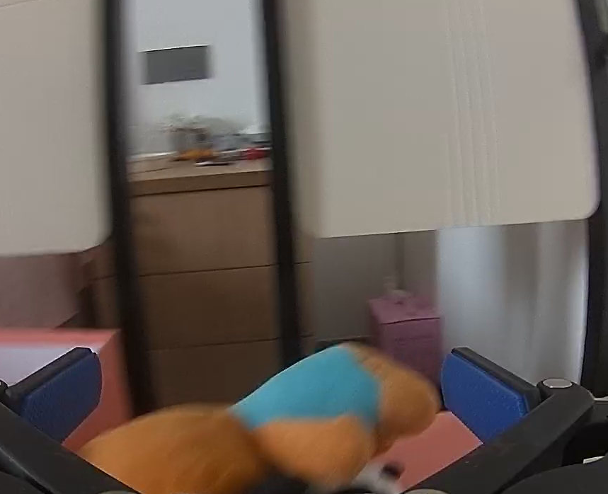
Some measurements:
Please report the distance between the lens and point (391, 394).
~27.9cm

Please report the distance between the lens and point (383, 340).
~108.2cm

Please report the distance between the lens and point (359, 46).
~41.5cm

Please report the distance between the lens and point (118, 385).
~39.9cm

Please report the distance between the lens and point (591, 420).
~7.9cm

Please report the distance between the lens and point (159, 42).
~118.5cm

